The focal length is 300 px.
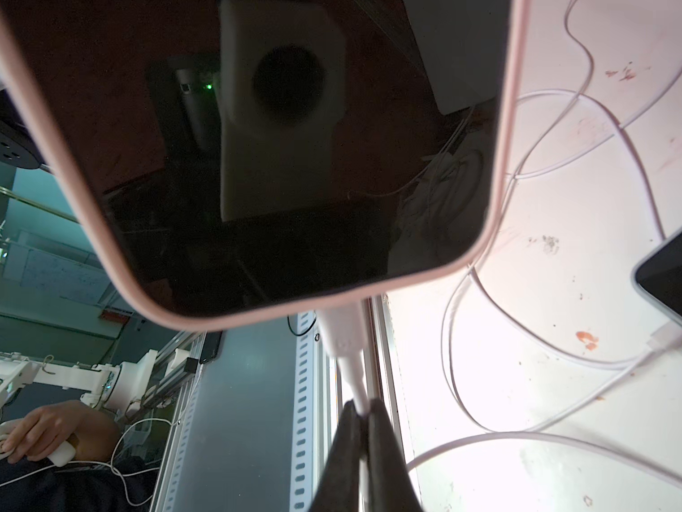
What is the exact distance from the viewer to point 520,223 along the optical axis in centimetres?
25.6

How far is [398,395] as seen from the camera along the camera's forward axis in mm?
289

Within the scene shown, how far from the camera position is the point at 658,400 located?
160mm

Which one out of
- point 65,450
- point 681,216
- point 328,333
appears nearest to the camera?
point 328,333

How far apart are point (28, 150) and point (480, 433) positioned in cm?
48.1

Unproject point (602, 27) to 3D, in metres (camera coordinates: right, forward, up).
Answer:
(0.248, 0.262, 0.201)

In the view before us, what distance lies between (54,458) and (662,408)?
3.265 feet

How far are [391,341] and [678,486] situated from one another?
21.2 centimetres

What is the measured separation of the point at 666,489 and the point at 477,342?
122 millimetres

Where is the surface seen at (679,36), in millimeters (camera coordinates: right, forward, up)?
(263, 210, 158)

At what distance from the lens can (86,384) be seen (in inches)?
32.84

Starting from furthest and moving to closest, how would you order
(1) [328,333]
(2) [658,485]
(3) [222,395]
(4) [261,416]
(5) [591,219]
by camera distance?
(3) [222,395], (4) [261,416], (5) [591,219], (2) [658,485], (1) [328,333]

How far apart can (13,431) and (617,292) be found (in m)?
0.951

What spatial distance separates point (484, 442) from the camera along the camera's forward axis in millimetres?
219

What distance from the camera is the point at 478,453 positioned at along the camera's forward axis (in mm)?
220

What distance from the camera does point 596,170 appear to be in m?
0.224

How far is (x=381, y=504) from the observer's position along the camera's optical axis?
0.203ft

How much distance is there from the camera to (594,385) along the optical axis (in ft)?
0.598

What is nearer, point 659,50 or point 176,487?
point 659,50

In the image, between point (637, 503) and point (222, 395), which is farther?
point (222, 395)

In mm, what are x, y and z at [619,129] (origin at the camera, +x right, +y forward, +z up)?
(218, 219, 93)

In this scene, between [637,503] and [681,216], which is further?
[681,216]

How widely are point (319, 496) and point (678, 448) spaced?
0.671 feet
